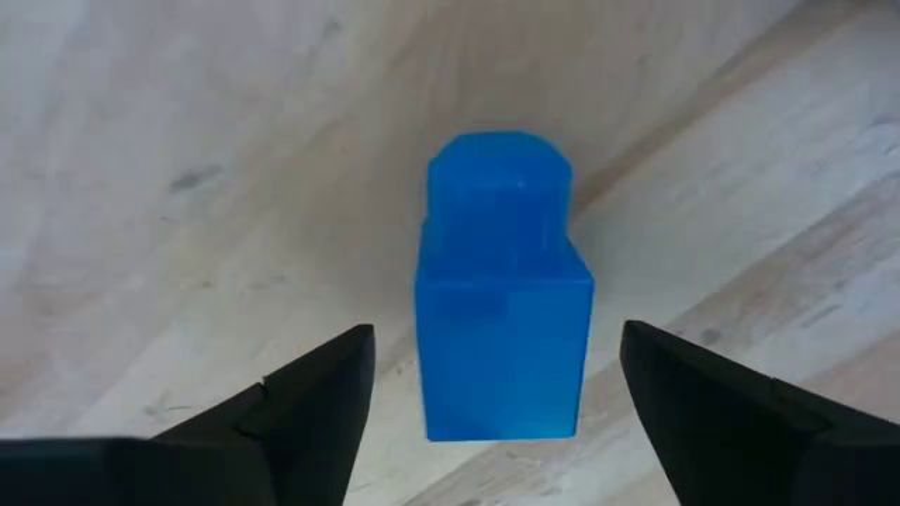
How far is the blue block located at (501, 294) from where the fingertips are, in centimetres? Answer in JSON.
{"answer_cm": 3.5}
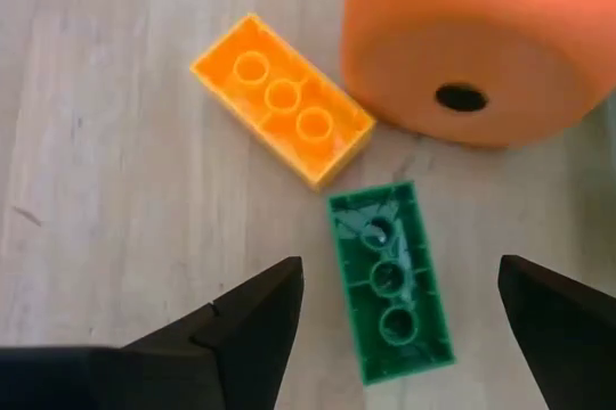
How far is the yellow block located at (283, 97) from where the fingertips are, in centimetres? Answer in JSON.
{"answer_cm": 7.7}
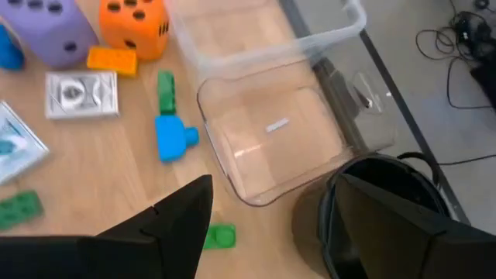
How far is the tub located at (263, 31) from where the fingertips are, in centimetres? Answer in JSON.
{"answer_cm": 43.8}
